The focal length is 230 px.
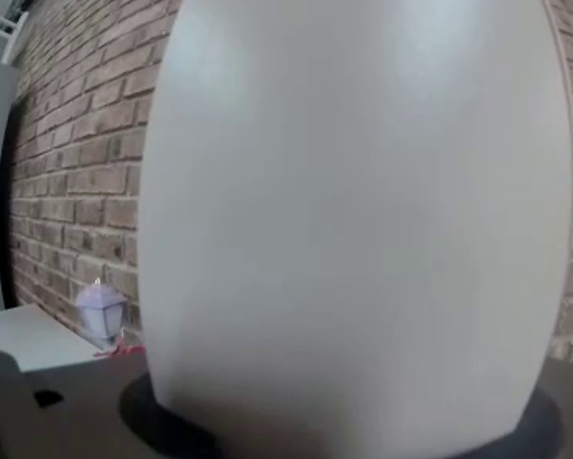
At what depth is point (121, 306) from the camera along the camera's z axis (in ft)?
1.07

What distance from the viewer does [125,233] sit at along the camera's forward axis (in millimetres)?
376

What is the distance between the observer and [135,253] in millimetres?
370

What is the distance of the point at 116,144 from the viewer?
1.246ft

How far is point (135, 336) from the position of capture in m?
0.36

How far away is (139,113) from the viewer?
35.9cm

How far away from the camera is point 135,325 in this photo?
36.5cm
